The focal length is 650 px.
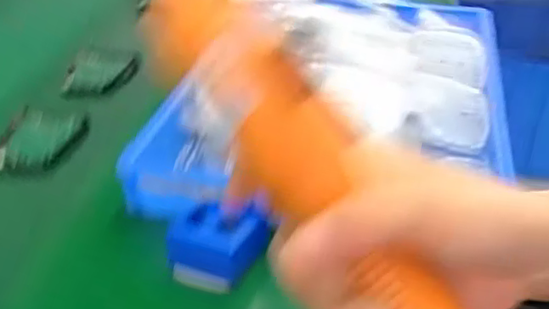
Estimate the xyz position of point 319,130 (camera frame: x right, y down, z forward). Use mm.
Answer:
(16, -8, 224)

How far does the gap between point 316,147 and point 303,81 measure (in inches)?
0.93

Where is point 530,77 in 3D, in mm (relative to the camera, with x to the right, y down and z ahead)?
(778, -236, 1906)

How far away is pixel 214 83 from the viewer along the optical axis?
216mm

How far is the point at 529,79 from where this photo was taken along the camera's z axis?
1910 mm

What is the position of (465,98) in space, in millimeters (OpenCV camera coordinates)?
(172, -51, 572)

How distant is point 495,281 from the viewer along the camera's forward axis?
23.4cm

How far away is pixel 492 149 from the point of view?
0.524m

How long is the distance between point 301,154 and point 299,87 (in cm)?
2.4

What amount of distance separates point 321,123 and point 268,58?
0.029 m

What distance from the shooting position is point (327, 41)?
615 millimetres

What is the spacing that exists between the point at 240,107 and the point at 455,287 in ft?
0.338

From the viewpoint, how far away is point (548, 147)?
2.107m

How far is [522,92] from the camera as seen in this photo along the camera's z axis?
1942mm

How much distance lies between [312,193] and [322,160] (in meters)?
0.012

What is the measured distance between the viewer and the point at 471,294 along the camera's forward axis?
236 millimetres

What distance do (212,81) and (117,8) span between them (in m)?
1.439

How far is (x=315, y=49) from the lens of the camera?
59.7 cm
